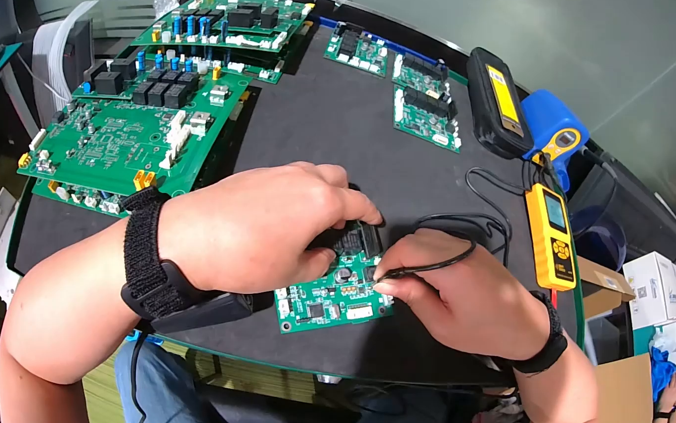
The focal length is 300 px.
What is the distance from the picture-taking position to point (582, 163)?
3.268 feet

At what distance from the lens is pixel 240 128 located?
0.285 meters

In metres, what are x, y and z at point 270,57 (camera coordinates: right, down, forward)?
(-0.085, -0.187, 0.330)

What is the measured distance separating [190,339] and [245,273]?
9.6cm

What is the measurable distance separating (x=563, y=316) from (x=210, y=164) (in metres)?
0.461

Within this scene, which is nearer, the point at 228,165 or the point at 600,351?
the point at 228,165

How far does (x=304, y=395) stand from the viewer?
2.959 ft

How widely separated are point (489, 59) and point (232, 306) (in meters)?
0.548

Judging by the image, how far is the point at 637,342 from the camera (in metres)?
0.476

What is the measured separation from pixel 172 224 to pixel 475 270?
174mm

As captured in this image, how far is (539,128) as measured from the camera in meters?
0.382

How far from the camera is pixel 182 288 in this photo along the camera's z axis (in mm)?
127

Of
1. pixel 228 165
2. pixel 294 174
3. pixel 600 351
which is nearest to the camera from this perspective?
pixel 294 174

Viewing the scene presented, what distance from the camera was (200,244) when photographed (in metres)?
0.129

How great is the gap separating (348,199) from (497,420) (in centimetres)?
70.8

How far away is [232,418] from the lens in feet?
1.580

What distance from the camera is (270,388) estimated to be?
904mm

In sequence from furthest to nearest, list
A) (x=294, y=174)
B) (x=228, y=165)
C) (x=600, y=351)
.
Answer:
(x=600, y=351), (x=228, y=165), (x=294, y=174)

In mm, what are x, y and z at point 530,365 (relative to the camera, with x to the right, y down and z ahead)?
(144, 114, 172)

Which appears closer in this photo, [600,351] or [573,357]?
[573,357]

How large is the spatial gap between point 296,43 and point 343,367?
0.394 m

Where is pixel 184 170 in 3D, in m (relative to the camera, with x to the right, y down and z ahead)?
(-0.114, -0.032, 0.203)
